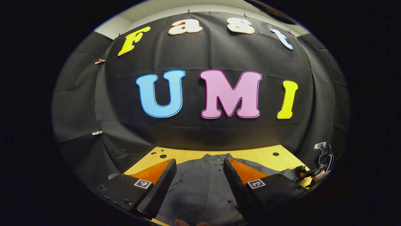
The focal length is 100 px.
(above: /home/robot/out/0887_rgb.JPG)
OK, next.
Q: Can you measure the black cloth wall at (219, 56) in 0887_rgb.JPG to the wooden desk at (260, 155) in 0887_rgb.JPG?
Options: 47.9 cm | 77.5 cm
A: 77.5 cm
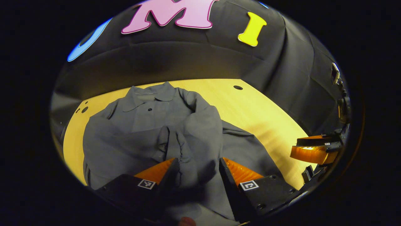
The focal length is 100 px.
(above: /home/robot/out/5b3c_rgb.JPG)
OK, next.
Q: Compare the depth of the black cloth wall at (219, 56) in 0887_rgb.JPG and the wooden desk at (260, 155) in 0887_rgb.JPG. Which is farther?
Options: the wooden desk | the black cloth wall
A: the wooden desk
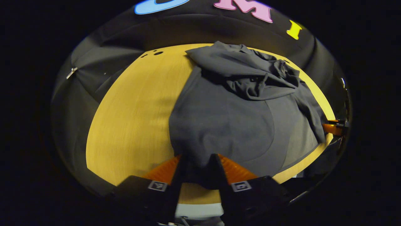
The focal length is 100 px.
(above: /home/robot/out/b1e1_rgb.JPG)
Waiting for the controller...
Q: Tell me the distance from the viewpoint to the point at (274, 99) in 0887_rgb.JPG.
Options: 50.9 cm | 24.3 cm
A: 50.9 cm
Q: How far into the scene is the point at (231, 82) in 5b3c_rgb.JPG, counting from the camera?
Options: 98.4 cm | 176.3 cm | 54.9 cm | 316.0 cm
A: 54.9 cm
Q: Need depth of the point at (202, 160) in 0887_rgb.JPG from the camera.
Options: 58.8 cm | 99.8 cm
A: 58.8 cm
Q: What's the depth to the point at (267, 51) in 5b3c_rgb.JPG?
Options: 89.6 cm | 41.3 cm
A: 41.3 cm
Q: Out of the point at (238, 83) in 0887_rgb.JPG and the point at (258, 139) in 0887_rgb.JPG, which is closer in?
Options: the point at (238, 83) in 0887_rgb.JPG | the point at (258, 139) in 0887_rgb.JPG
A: the point at (238, 83) in 0887_rgb.JPG
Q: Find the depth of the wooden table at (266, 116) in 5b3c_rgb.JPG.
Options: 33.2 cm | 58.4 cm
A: 33.2 cm
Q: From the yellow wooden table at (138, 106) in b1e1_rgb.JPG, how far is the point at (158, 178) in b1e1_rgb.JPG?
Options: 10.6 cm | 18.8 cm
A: 18.8 cm
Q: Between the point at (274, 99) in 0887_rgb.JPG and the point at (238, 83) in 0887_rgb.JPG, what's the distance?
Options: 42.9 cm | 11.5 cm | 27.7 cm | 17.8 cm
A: 27.7 cm
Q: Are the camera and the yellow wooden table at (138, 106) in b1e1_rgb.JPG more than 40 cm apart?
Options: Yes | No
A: No
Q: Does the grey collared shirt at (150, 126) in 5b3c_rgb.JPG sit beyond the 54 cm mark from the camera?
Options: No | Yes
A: No
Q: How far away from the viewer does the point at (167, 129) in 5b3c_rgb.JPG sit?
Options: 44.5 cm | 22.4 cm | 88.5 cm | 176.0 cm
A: 22.4 cm
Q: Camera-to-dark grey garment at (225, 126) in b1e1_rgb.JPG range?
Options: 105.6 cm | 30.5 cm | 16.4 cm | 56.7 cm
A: 16.4 cm
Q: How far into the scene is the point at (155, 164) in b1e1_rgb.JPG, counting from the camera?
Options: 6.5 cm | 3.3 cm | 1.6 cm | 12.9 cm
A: 12.9 cm
